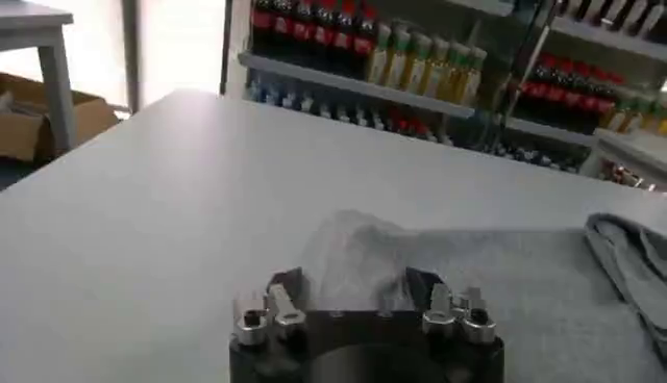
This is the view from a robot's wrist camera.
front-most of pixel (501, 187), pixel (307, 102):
pixel (501, 187)
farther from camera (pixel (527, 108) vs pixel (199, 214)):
pixel (527, 108)
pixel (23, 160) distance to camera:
4.9 feet
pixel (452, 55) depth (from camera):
4.1 feet
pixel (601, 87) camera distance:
4.3 feet
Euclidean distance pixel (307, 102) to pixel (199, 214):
3.7 feet
